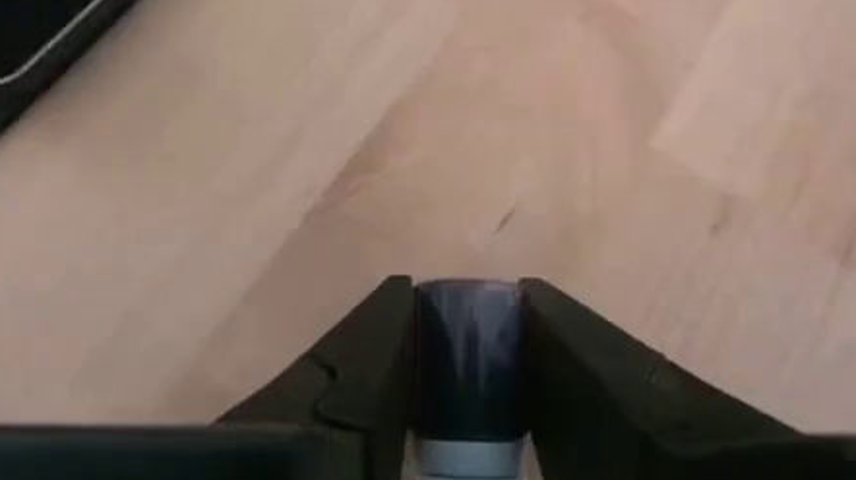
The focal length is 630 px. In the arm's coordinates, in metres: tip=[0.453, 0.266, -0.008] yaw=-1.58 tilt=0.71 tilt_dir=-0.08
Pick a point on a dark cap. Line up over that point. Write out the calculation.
Dark cap: at (469, 349)
Where the gripper would land: (479, 299)
Offset right in the picture ≈ -0.005 m
Offset up in the picture ≈ -0.011 m
Picture right, in the arm's axes = (cos(yaw), sin(yaw)) = (cos(-1.58), sin(-1.58)) = (-0.009, -1.000)
Picture up, in the arm's axes = (-sin(yaw), cos(yaw)) = (1.000, -0.009)
Move = offset right × picture right + offset up × picture up = -0.005 × (-0.009, -1.000) + (-0.011) × (1.000, -0.009) = (-0.011, 0.005) m
Goal = tip + move = (0.453, 0.266) + (-0.011, 0.005) = (0.442, 0.271) m
Length of the move = √((-0.011)² + 0.005²) = 0.012 m
Lined up before moving (within 0.02 m)? 0.012 < 0.02, so yes
